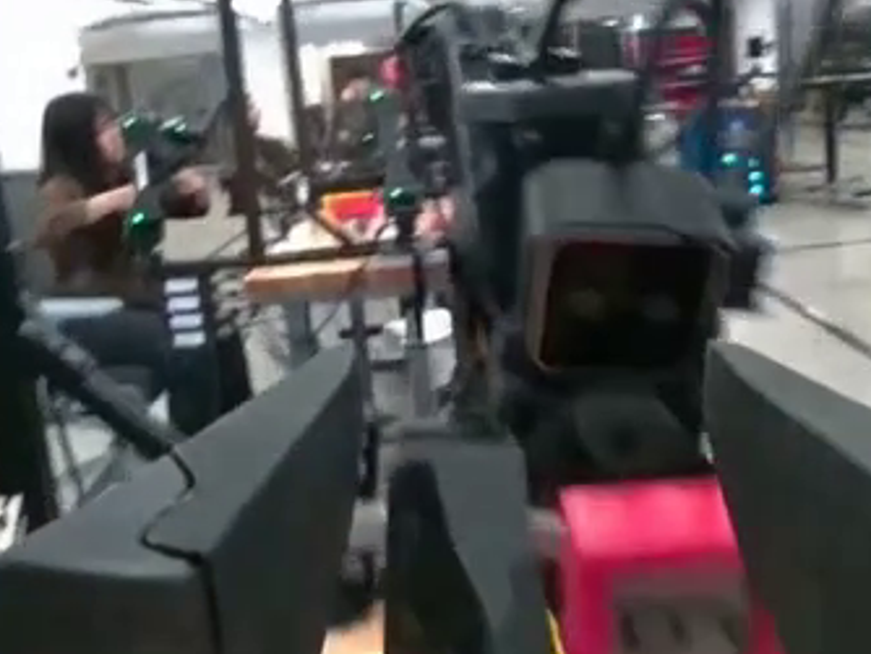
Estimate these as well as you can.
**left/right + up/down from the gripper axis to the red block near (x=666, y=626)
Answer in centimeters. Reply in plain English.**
It's 2.5 cm right and 6.1 cm down.

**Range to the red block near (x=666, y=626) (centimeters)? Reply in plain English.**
The depth is 14.9 cm.

